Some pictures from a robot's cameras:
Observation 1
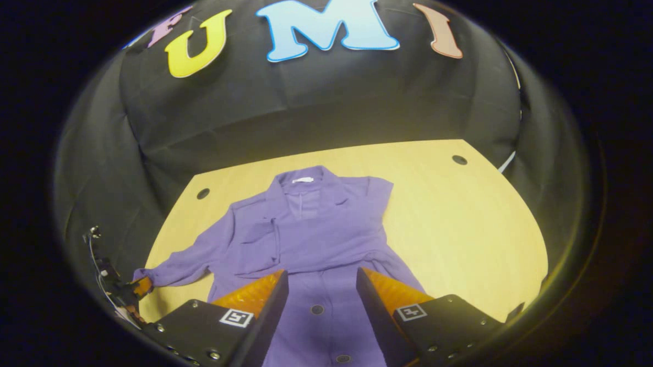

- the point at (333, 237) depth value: 288 millimeters
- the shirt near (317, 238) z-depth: 302 millimeters
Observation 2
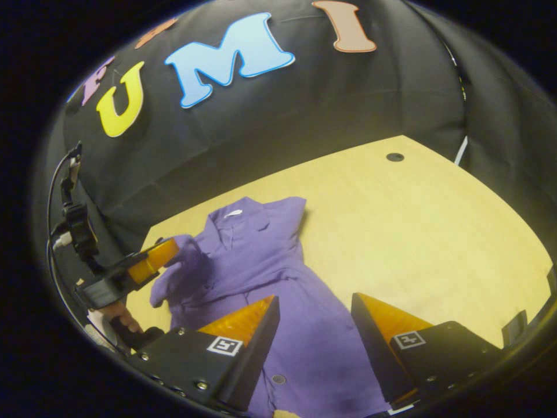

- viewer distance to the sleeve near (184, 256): 333 millimeters
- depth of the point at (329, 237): 354 millimeters
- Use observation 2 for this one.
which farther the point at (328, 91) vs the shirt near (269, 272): the point at (328, 91)
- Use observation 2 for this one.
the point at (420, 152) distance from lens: 455 millimeters
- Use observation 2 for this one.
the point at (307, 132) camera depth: 559 millimeters
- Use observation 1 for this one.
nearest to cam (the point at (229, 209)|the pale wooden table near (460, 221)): the pale wooden table near (460, 221)
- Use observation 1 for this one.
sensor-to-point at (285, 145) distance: 587 millimeters
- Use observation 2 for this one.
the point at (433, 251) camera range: 231 millimeters
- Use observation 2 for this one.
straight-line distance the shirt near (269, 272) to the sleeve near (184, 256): 177 millimeters
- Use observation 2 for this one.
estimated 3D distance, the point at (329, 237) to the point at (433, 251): 204 millimeters
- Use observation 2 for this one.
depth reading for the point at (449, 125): 410 millimeters
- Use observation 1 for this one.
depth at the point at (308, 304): 211 millimeters
